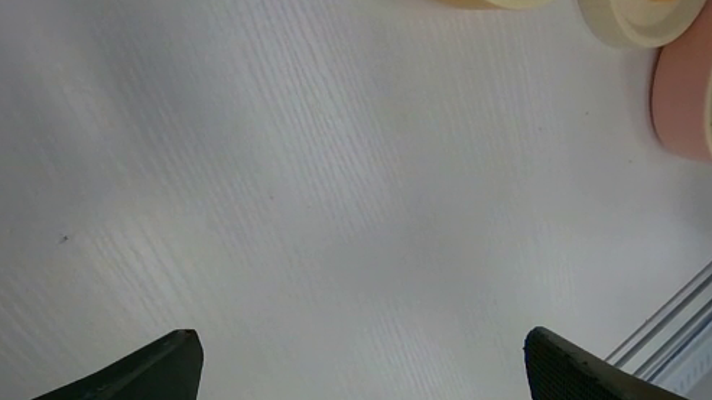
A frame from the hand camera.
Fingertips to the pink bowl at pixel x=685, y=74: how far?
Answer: 33 cm.
